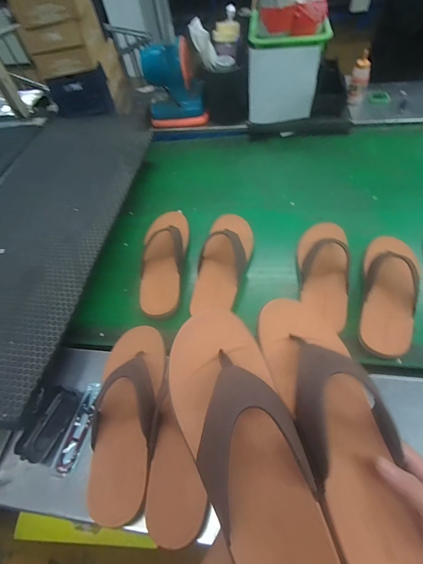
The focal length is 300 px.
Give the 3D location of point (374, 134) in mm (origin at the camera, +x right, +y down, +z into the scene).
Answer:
(458, -415, 846)

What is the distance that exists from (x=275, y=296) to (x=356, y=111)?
28.40 inches

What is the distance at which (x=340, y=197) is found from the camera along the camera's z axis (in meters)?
0.755

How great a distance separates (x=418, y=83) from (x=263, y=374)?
125.0 centimetres

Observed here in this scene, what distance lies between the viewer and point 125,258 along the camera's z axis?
74.5 cm

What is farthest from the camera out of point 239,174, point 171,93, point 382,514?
point 171,93

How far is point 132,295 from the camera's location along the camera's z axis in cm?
68.4

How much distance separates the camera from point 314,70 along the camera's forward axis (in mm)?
783

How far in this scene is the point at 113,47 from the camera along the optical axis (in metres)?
1.116

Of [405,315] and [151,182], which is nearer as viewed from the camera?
[405,315]

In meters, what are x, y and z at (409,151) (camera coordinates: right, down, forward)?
(0.534, -0.353, 0.809)

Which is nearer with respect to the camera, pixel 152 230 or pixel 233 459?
pixel 233 459

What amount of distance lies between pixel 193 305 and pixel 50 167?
0.599 m

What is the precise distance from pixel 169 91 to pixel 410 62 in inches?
35.26

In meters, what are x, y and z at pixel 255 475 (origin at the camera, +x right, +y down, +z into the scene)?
(0.041, 0.180, 0.279)

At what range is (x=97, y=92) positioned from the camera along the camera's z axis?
98.4 cm

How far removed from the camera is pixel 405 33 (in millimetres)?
1048

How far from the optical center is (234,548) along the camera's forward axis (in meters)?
0.255

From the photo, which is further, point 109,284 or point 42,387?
point 109,284

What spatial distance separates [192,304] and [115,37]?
2287mm

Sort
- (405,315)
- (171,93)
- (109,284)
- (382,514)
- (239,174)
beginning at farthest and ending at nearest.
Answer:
(171,93)
(239,174)
(109,284)
(405,315)
(382,514)

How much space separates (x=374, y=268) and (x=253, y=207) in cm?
32.1

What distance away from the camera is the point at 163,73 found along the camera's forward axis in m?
0.932
